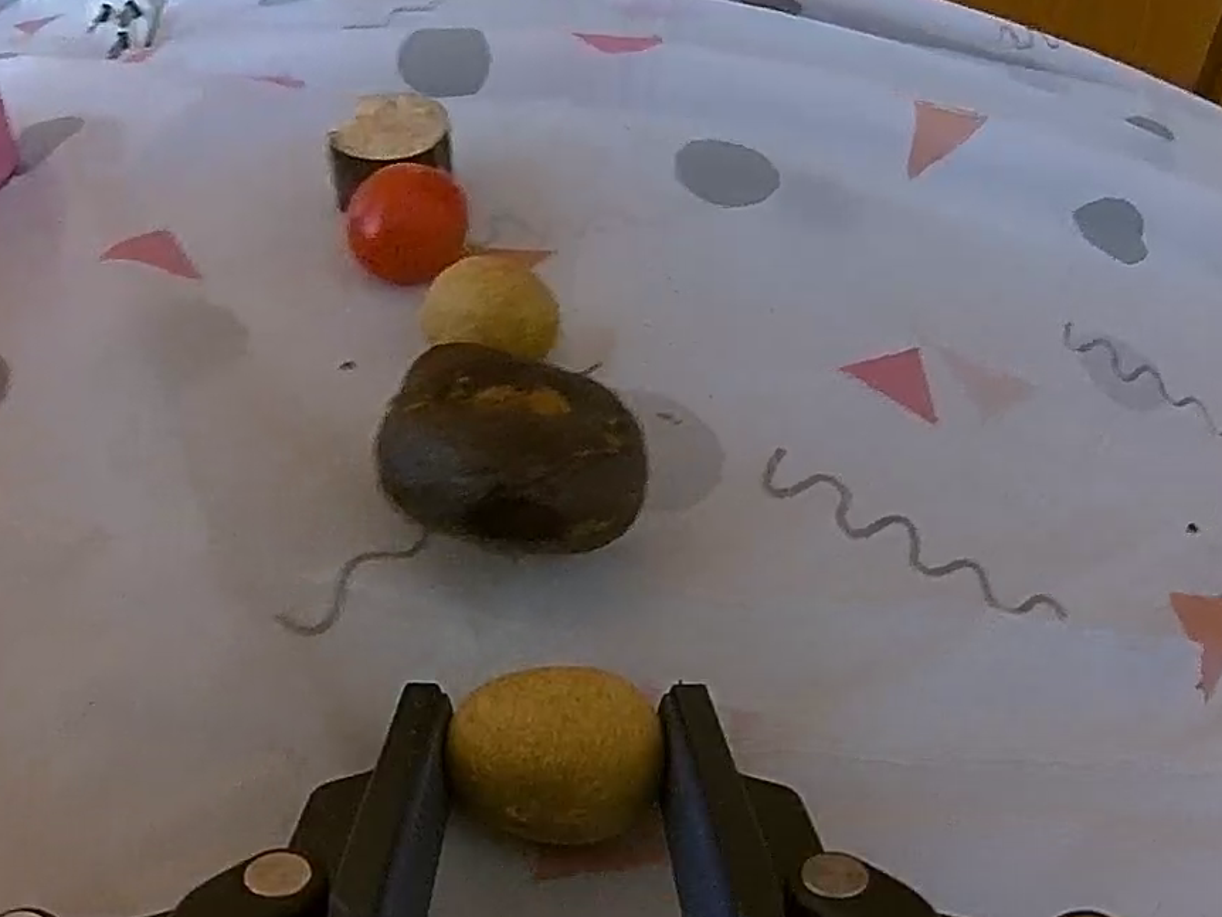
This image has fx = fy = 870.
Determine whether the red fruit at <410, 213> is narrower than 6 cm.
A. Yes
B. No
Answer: A
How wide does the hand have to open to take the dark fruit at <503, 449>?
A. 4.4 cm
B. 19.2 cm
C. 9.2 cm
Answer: A
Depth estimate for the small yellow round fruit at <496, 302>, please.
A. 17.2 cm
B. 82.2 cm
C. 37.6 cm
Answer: A
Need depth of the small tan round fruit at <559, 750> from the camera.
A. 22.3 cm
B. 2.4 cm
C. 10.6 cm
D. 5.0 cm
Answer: C
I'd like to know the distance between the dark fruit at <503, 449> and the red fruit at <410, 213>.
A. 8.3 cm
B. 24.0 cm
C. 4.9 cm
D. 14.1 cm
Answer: A
